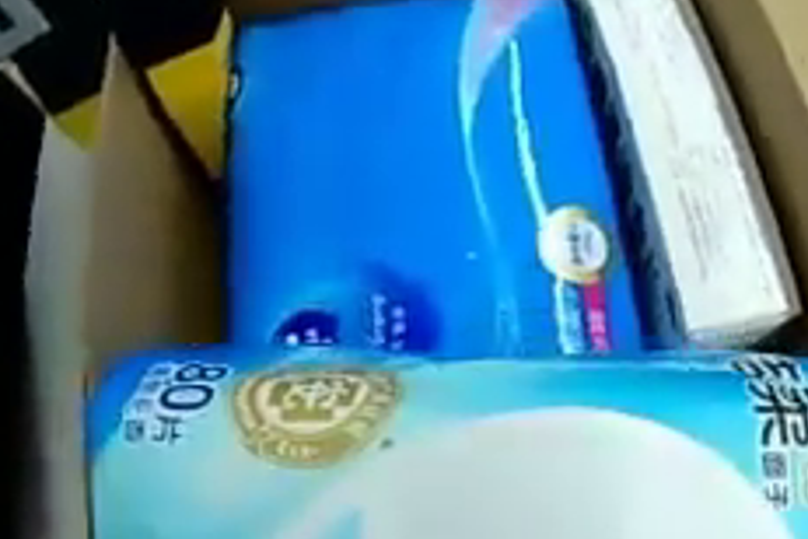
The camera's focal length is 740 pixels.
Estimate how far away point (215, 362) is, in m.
0.092
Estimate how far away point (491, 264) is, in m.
0.161
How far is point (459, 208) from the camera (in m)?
0.166
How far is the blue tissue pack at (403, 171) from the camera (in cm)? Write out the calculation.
Physical size ≈ 9.4 cm
Endpoints: (229, 171), (606, 171)
Apparent size = 606 - 229 = 377 px
Distance = focal length * physical size / apparent size = 740 * 9.4 / 377 = 18.5 cm
